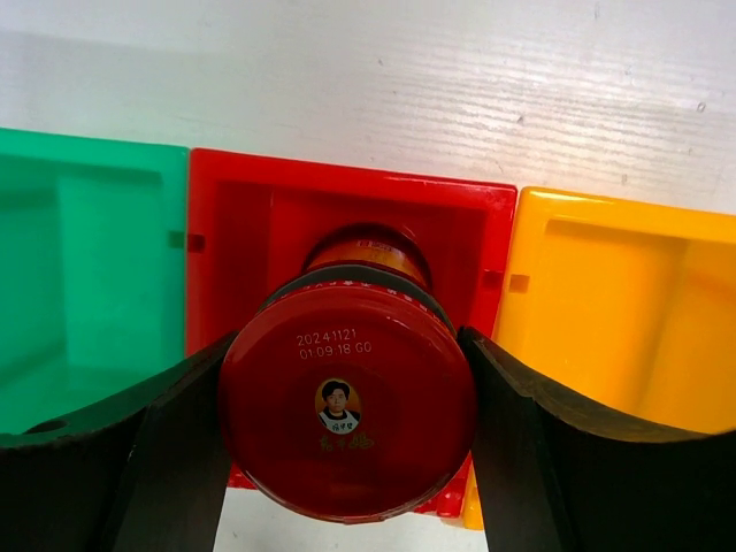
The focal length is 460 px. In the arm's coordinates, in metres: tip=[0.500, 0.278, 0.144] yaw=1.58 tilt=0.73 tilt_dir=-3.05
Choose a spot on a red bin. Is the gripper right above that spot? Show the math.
Red bin: pixel (230, 184)
Going straight down, the gripper lands at: (354, 338)
Error right in the picture: about -0.049 m
Error up in the picture: about 0.052 m
Picture right, in the arm's axes = (cos(yaw), sin(yaw)) = (cos(1.58), sin(1.58)) = (-0.009, 1.000)
Picture up, in the arm's axes = (-sin(yaw), cos(yaw)) = (-1.000, -0.009)
Move = error right * picture right + error up * picture up = -0.049 * (-0.009, 1.000) + 0.052 * (-1.000, -0.009) = (-0.052, -0.049) m
Goal = tip + move = (0.500, 0.278) + (-0.052, -0.049) = (0.448, 0.229) m
Length of the move = sqrt((-0.052)^2 + (-0.049)^2) = 0.071 m
Lined up (within 0.02 m)? 0.071 >= 0.02, so no
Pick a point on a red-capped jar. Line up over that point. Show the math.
Red-capped jar: pixel (347, 414)
Going straight down, the gripper lands at: (354, 338)
Error right in the picture: about 0.004 m
Error up in the picture: about -0.005 m
Picture right, in the arm's axes = (cos(yaw), sin(yaw)) = (cos(1.58), sin(1.58)) = (-0.009, 1.000)
Picture up, in the arm's axes = (-sin(yaw), cos(yaw)) = (-1.000, -0.009)
Move = error right * picture right + error up * picture up = 0.004 * (-0.009, 1.000) + (-0.005) * (-1.000, -0.009) = (0.005, 0.004) m
Goal = tip + move = (0.500, 0.278) + (0.005, 0.004) = (0.505, 0.282) m
Length of the move = sqrt(0.005^2 + 0.004^2) = 0.006 m
Lined up already (within 0.02 m)? 0.006 < 0.02, so yes
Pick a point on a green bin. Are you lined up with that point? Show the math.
Green bin: pixel (69, 150)
Going straight down, the gripper lands at: (354, 338)
Error right in the picture: about -0.109 m
Error up in the picture: about 0.066 m
Picture right, in the arm's axes = (cos(yaw), sin(yaw)) = (cos(1.58), sin(1.58)) = (-0.009, 1.000)
Picture up, in the arm's axes = (-sin(yaw), cos(yaw)) = (-1.000, -0.009)
Move = error right * picture right + error up * picture up = -0.109 * (-0.009, 1.000) + 0.066 * (-1.000, -0.009) = (-0.065, -0.110) m
Goal = tip + move = (0.500, 0.278) + (-0.065, -0.110) = (0.435, 0.168) m
Length of the move = sqrt((-0.065)^2 + (-0.110)^2) = 0.128 m
Lined up (within 0.02 m)? 0.128 >= 0.02, so no
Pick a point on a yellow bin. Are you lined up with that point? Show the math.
Yellow bin: pixel (621, 207)
Going straight down, the gripper lands at: (354, 338)
Error right in the picture: about 0.092 m
Error up in the picture: about 0.041 m
Picture right, in the arm's axes = (cos(yaw), sin(yaw)) = (cos(1.58), sin(1.58)) = (-0.009, 1.000)
Picture up, in the arm's axes = (-sin(yaw), cos(yaw)) = (-1.000, -0.009)
Move = error right * picture right + error up * picture up = 0.092 * (-0.009, 1.000) + 0.041 * (-1.000, -0.009) = (-0.042, 0.092) m
Goal = tip + move = (0.500, 0.278) + (-0.042, 0.092) = (0.458, 0.370) m
Length of the move = sqrt((-0.042)^2 + 0.092^2) = 0.101 m
Lined up (within 0.02 m)? 0.101 >= 0.02, so no
